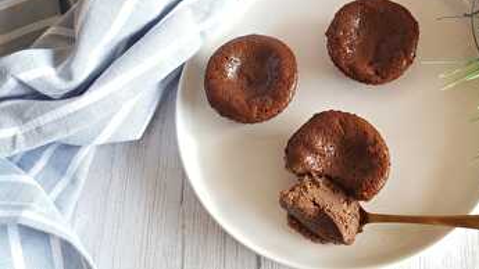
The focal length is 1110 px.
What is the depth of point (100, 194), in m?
0.680
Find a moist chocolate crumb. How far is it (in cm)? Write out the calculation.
Location: (321, 211)
Opposite edges: (283, 190), (358, 232)
Apparent span = √((358 - 283)² + (232 - 190)²) = 86 px
True span ≈ 4.9 cm
Distance = focal length · true span / apparent span = 1110 · 4.9 / 86 = 63.2 cm
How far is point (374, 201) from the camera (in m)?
0.662
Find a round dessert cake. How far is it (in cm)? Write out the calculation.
Location: (340, 153)
Opposite edges: (293, 135), (388, 171)
Apparent span = √((388 - 293)² + (171 - 135)²) = 102 px
True span ≈ 5.9 cm
Distance = focal length · true span / apparent span = 1110 · 5.9 / 102 = 64.2 cm
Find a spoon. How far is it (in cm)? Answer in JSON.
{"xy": [469, 221], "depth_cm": 63.3}
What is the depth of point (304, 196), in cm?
63.5
